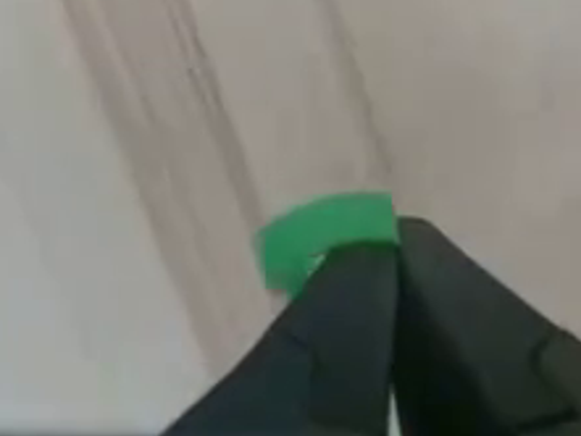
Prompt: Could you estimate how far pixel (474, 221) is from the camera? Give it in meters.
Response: 0.167 m

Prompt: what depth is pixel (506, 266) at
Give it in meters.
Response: 0.170 m

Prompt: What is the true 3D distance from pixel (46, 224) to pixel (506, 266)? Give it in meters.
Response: 0.092 m

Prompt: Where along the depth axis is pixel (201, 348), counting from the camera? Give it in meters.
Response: 0.182 m

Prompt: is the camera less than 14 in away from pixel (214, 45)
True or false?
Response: true

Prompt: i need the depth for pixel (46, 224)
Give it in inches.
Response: 6.9 in

